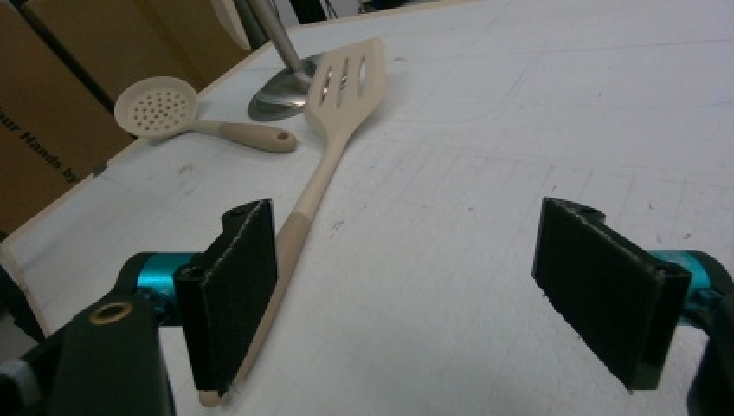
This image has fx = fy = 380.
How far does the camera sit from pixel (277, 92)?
17.1in, roughly.
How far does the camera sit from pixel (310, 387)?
6.7in, roughly.
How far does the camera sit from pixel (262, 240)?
3.8in, roughly.
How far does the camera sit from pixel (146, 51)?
67.4in, roughly.
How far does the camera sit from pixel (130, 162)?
18.8in, roughly.
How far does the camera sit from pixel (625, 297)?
2.8in, roughly.
